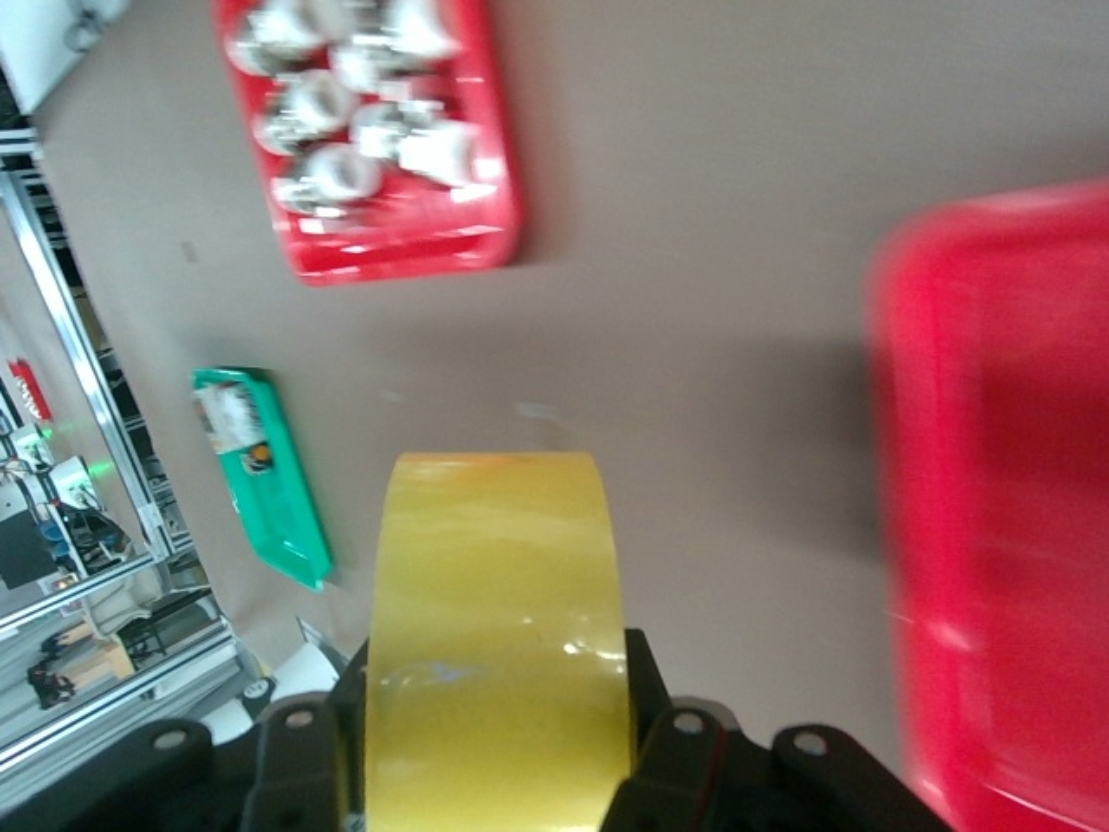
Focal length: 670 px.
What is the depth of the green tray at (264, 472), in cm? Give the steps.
True span ~ 33.4 cm
Edge pixels: (225, 368), (304, 585)
Span in pixels = sqrt((304 - 225)**2 + (585 - 368)**2) = 231 px
Distance from the camera = focal length * true span / span in pixels = 670 * 33.4 / 231 = 96.9 cm
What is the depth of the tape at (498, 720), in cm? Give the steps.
True span ~ 4.8 cm
Edge pixels: (369, 643), (622, 643)
Span in pixels = 622 - 369 = 253 px
Distance from the camera = focal length * true span / span in pixels = 670 * 4.8 / 253 = 12.7 cm
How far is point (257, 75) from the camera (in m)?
0.558
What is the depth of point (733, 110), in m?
0.329
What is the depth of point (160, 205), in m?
0.941
